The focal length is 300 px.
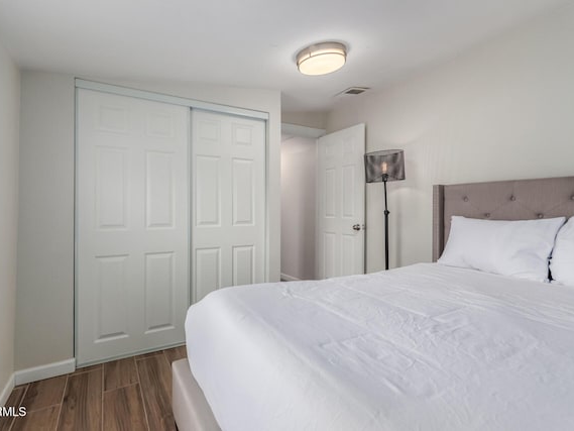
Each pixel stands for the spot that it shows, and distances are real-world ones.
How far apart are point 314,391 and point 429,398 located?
238 millimetres

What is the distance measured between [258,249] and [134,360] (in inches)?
53.6

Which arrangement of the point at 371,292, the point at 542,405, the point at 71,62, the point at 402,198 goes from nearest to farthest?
1. the point at 542,405
2. the point at 371,292
3. the point at 71,62
4. the point at 402,198

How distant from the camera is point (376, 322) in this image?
1072 mm

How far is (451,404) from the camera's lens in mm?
617

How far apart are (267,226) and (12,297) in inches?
76.8

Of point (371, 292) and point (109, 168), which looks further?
point (109, 168)

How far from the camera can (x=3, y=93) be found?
5.56ft

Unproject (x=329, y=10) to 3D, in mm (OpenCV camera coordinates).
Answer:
(233, -1140, 1683)

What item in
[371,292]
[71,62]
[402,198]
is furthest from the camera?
[402,198]

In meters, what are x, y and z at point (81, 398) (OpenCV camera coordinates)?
(-1.27, 1.12, 1.81)

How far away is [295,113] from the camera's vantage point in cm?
370

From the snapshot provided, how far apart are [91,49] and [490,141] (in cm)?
281

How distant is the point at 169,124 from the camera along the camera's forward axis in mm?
2494

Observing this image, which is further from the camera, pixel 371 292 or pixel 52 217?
pixel 52 217

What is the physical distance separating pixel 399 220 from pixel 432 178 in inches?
19.1

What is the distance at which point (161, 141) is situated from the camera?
2.46 m

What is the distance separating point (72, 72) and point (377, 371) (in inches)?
104

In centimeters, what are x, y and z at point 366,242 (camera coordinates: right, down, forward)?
(83, 29, 320)

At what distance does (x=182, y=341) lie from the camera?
8.45ft

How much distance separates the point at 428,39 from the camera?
6.83 ft

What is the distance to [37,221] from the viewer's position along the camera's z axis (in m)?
2.02
